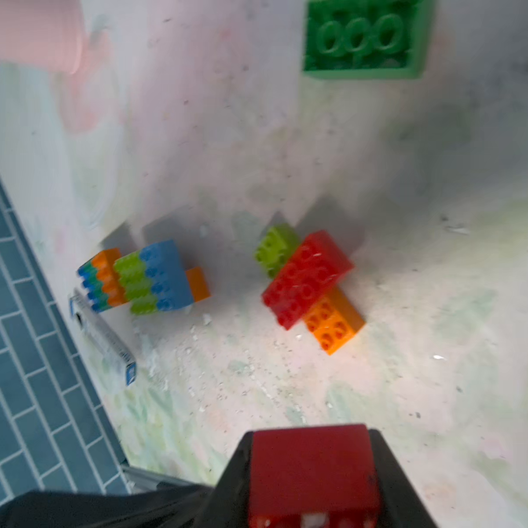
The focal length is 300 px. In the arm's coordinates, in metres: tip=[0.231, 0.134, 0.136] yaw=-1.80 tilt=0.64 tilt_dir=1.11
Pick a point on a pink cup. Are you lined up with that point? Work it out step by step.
Pink cup: pixel (1, 32)
Going straight down, the gripper lands at: (423, 302)
Offset right in the image ≈ -0.394 m
Offset up in the image ≈ 0.189 m
Image right, in the arm's axes = (cos(yaw), sin(yaw)) = (cos(-1.80), sin(-1.80)) = (-0.227, -0.974)
Image up, in the arm's axes = (-sin(yaw), cos(yaw)) = (0.974, -0.227)
Move = offset right · image right + offset up · image up = -0.394 · (-0.227, -0.974) + 0.189 · (0.974, -0.227) = (0.274, 0.341) m
Target = tip + move = (0.231, 0.134) + (0.274, 0.341) = (0.505, 0.475) m
Length of the move = √(0.274² + 0.341²) = 0.437 m
Lined up (within 0.02 m)? 0.437 ≥ 0.02, so no
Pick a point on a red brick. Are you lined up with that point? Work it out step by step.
Red brick: pixel (313, 480)
Going straight down, the gripper lands at: (423, 302)
Offset right in the image ≈ 0.013 m (measured in the arm's xy plane; from this camera angle, the point appears left of the landing spot)
Offset up in the image ≈ 0.010 m (measured in the arm's xy plane; from this camera angle, the point appears below the landing spot)
Image right, in the arm's axes = (cos(yaw), sin(yaw)) = (cos(-1.80), sin(-1.80)) = (-0.227, -0.974)
Image up, in the arm's axes = (-sin(yaw), cos(yaw)) = (0.974, -0.227)
Move = offset right · image right + offset up · image up = 0.013 · (-0.227, -0.974) + 0.010 · (0.974, -0.227) = (0.007, -0.015) m
Target = tip + move = (0.231, 0.134) + (0.007, -0.015) = (0.238, 0.119) m
Length of the move = √(0.007² + (-0.015)²) = 0.017 m
Lined up (within 0.02 m)? 0.017 < 0.02, so yes
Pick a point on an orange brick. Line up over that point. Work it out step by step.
Orange brick: pixel (335, 326)
Going straight down, the gripper lands at: (423, 302)
Offset right in the image ≈ -0.050 m
Offset up in the image ≈ -0.022 m
Image right, in the arm's axes = (cos(yaw), sin(yaw)) = (cos(-1.80), sin(-1.80)) = (-0.227, -0.974)
Image up, in the arm's axes = (-sin(yaw), cos(yaw)) = (0.974, -0.227)
Move = offset right · image right + offset up · image up = -0.050 · (-0.227, -0.974) + (-0.022) · (0.974, -0.227) = (-0.010, 0.054) m
Target = tip + move = (0.231, 0.134) + (-0.010, 0.054) = (0.221, 0.188) m
Length of the move = √((-0.010)² + 0.054²) = 0.055 m
Already lined up (within 0.02 m)? 0.055 ≥ 0.02, so no
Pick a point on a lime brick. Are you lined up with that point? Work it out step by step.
Lime brick: pixel (273, 246)
Going straight down, the gripper lands at: (423, 302)
Offset right in the image ≈ -0.105 m
Offset up in the image ≈ 0.024 m
Image right, in the arm's axes = (cos(yaw), sin(yaw)) = (cos(-1.80), sin(-1.80)) = (-0.227, -0.974)
Image up, in the arm's axes = (-sin(yaw), cos(yaw)) = (0.974, -0.227)
Move = offset right · image right + offset up · image up = -0.105 · (-0.227, -0.974) + 0.024 · (0.974, -0.227) = (0.047, 0.097) m
Target = tip + move = (0.231, 0.134) + (0.047, 0.097) = (0.278, 0.231) m
Length of the move = √(0.047² + 0.097²) = 0.108 m
Lined up (within 0.02 m)? 0.108 ≥ 0.02, so no
